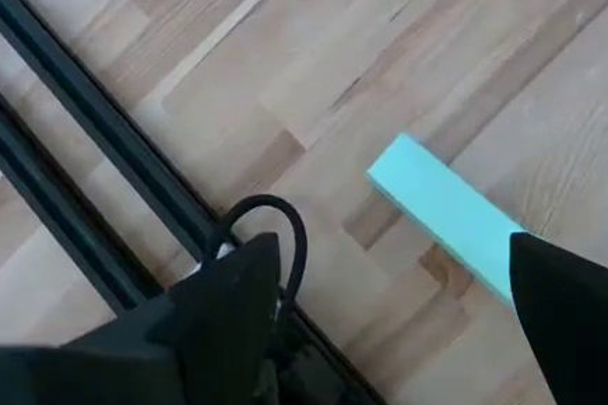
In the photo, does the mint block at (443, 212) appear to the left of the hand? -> No
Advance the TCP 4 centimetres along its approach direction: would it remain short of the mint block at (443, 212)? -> Yes
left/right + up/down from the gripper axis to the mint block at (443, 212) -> 2.9 centimetres to the right and 2.9 centimetres down
